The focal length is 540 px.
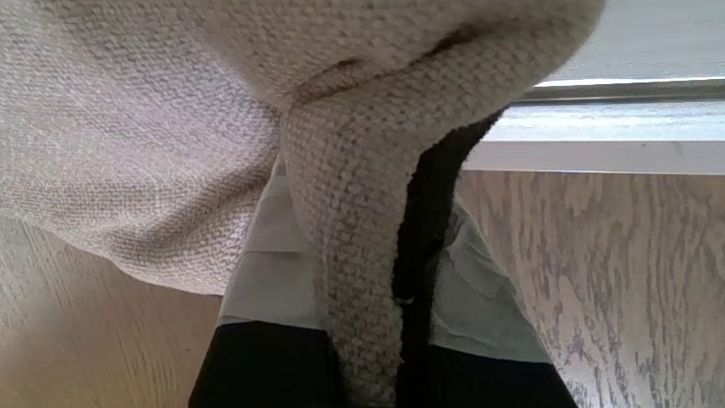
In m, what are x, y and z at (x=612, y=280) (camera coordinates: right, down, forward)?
(0.120, 0.037, 0.282)

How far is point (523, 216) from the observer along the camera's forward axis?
0.279m

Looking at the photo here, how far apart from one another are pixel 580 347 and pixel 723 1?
198 millimetres

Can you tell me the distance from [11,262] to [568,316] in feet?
1.502

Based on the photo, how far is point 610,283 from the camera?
283mm

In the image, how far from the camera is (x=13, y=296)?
0.493 metres

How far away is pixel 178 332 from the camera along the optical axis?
42.7cm

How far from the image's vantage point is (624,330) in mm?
293

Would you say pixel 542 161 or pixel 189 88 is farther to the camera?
pixel 542 161

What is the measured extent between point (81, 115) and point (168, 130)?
20 millimetres

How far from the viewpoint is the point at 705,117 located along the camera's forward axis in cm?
18.0

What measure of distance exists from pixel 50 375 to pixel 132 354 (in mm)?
147

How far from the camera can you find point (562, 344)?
310 millimetres

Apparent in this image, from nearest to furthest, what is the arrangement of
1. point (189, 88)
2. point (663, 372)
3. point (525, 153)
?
point (189, 88), point (525, 153), point (663, 372)

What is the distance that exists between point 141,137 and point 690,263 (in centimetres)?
25.2

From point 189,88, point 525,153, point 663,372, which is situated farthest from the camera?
point 663,372

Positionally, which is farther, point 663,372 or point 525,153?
point 663,372

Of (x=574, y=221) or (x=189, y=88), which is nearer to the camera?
(x=189, y=88)

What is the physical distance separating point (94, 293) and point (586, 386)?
14.53 inches

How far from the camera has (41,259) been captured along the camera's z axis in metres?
0.449

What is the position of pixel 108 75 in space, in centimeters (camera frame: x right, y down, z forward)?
(-4.5, -2.3, 9.2)

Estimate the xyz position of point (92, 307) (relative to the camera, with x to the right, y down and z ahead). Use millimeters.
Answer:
(-234, 90, 455)

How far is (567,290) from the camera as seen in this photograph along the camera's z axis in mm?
292
